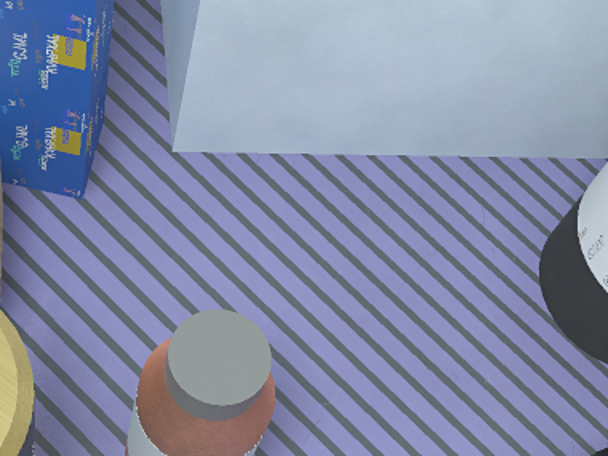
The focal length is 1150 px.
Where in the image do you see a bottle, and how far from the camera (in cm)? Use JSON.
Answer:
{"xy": [200, 412], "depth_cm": 33.1}

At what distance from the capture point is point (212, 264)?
44.9 centimetres

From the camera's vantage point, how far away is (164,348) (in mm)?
352

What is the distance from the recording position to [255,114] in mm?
454

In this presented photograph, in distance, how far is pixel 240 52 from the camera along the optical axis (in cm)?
41.8

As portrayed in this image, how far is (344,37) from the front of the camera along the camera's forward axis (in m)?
0.417

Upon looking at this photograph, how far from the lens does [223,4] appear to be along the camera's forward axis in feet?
1.293

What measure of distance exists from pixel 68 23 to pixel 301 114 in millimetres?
121

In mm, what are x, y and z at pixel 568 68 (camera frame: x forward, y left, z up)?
(450, -103, 62)

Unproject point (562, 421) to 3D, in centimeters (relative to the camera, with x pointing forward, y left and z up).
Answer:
(44.6, -10.1, -7.6)

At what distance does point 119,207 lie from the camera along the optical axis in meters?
0.453

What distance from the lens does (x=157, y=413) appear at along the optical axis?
34.3 cm
